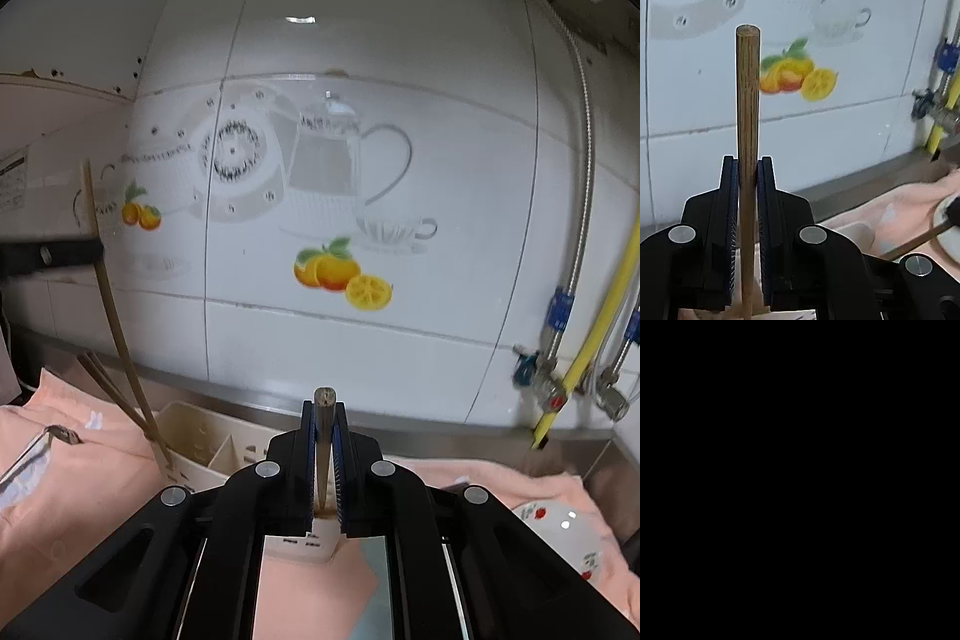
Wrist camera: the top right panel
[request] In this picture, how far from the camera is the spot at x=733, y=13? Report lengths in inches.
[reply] around 9.9 inches
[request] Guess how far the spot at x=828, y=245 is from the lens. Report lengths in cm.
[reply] around 8.2 centimeters
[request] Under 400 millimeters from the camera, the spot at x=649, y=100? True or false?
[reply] true
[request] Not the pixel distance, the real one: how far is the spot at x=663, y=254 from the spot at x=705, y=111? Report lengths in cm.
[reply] around 23.5 centimeters
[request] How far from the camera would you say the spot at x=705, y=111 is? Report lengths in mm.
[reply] around 291 millimeters
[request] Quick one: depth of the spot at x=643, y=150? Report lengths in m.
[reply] around 0.279 meters
